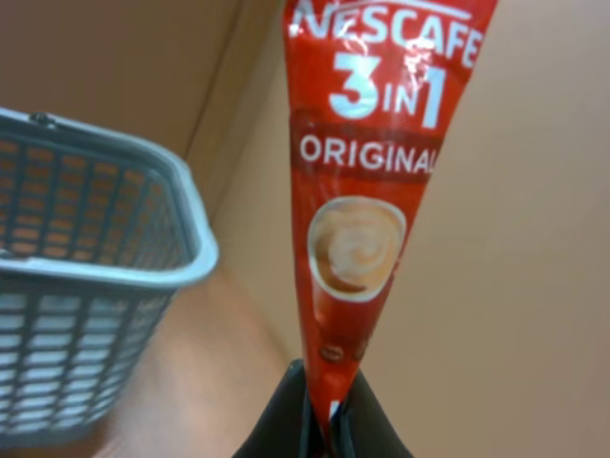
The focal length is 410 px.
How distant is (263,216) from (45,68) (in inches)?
17.39

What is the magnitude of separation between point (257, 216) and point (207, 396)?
352 mm

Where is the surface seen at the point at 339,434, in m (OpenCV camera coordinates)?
(0.005, 0.031, 0.063)

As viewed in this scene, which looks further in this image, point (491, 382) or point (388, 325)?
point (388, 325)

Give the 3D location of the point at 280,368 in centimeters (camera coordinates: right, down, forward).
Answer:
(-4.1, 23.6, 70.1)

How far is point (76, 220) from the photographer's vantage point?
0.58 metres

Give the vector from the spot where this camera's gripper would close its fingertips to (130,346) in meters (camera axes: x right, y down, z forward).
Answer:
(-0.173, 0.079, 0.311)

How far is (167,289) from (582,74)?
43.5 centimetres

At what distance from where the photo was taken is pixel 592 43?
38.1 centimetres

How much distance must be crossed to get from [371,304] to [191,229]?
0.39 metres

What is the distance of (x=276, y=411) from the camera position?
0.224 ft

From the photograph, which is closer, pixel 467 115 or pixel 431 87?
pixel 431 87

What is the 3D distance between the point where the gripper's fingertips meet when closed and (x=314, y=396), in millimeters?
24

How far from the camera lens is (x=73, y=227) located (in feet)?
1.90

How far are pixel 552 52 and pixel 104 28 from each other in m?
0.68

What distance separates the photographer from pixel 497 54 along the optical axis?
456 mm

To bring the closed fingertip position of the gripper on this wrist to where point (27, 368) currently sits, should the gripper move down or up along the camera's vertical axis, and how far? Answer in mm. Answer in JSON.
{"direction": "down", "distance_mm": 85}

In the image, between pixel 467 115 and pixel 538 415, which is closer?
pixel 538 415

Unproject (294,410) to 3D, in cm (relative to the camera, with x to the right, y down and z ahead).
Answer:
(-0.2, 3.0, 6.9)

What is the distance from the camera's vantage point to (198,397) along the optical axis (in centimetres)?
59.0

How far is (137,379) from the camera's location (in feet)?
1.89

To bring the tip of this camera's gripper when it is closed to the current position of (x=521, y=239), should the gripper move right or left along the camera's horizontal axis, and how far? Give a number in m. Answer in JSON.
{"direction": "right", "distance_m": 0.223}

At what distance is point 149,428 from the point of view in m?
0.52

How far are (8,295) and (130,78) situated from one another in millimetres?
575

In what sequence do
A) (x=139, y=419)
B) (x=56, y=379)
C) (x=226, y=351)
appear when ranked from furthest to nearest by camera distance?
(x=226, y=351)
(x=139, y=419)
(x=56, y=379)

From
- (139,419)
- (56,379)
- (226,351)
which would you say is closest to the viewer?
(56,379)

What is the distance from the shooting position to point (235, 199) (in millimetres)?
899
